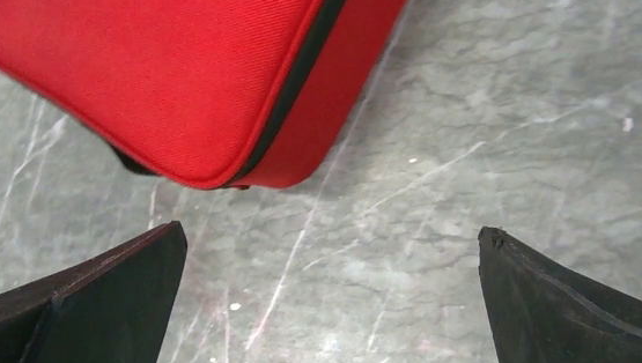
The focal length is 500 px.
Which is at a greater distance from the camera, the surface at 236,155 or the surface at 525,352?
Answer:
surface at 236,155
please estimate depth for the surface at 137,271
Report lengths in cm.
Answer:
11.9
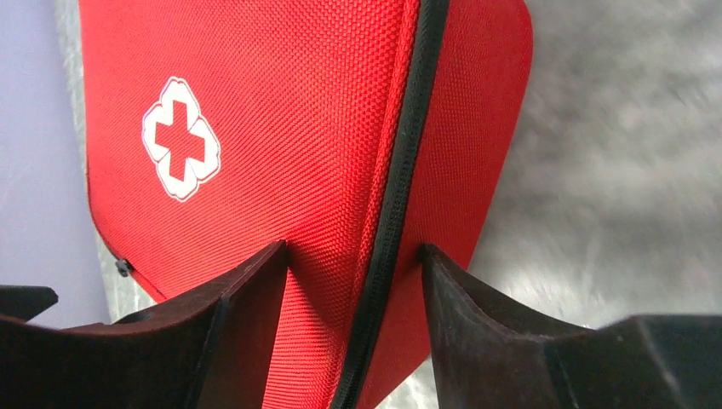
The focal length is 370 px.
Which is at a greater distance from the camera, the surface at 208,45 or the surface at 61,377?
Answer:
surface at 208,45
please estimate depth for the surface at 577,239
Report lengths in cm.
Answer:
16.3
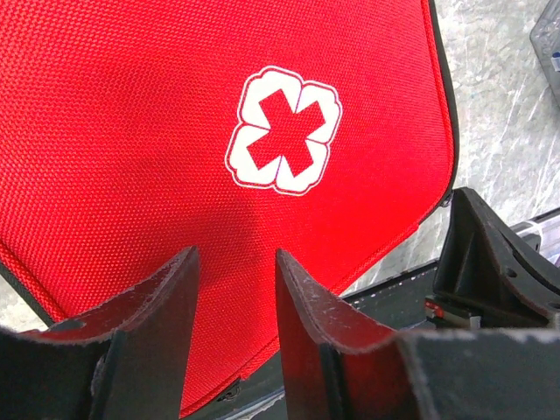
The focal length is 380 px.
Which is at a greater distance from the camera, the surface at 50,332 or the surface at 224,402?
Answer:
surface at 224,402
please estimate depth for the surface at 99,330
Report lengths in cm.
Answer:
6.8
